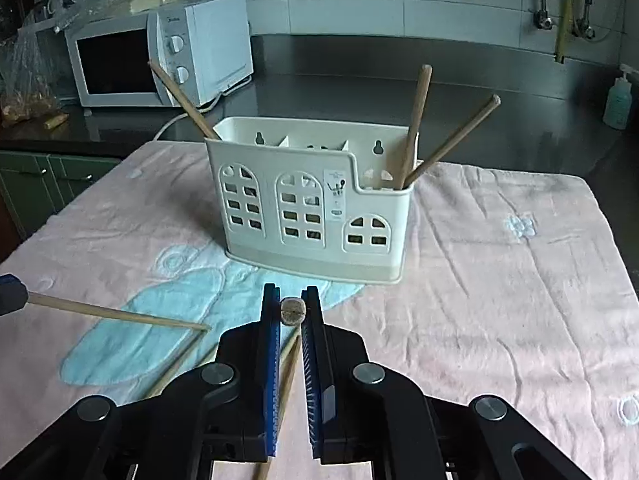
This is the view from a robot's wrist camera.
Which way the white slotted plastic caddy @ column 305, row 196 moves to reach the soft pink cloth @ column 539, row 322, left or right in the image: right.
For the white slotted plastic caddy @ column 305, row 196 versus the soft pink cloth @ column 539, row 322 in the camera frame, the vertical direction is up.
